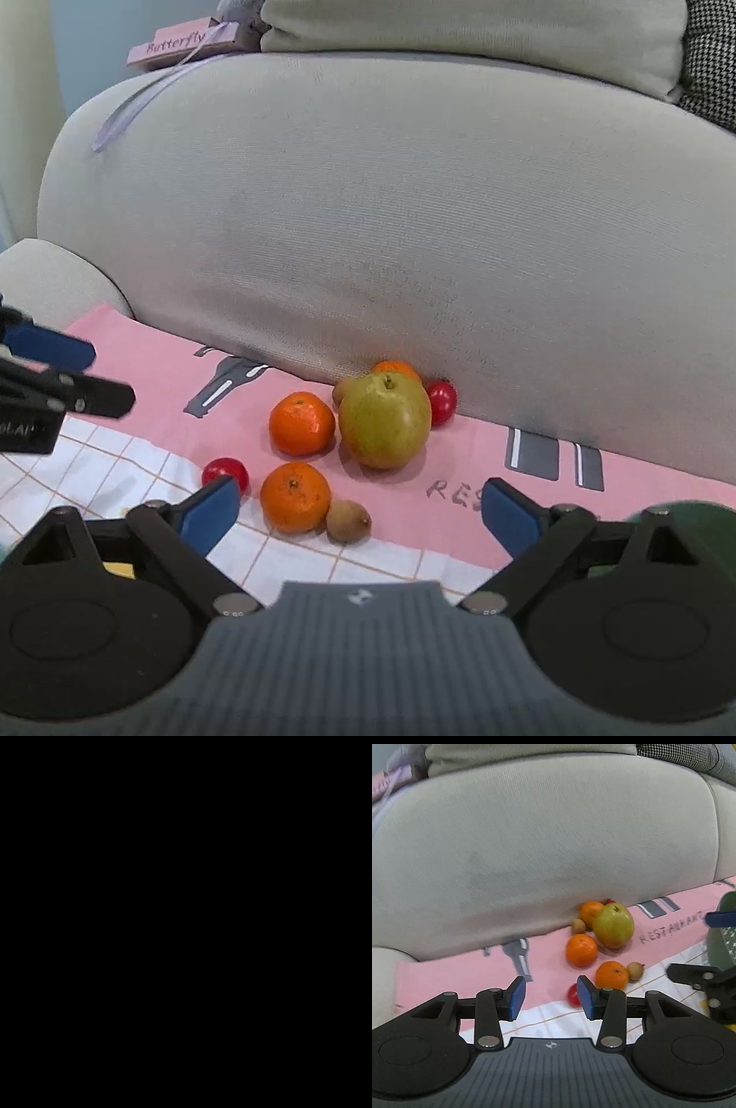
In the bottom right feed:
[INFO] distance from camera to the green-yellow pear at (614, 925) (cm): 27.5
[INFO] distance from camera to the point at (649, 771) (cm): 27.8
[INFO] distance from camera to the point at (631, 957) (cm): 29.5
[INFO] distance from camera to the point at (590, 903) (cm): 33.9
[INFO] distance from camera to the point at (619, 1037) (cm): 6.1
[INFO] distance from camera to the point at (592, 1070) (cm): 4.8
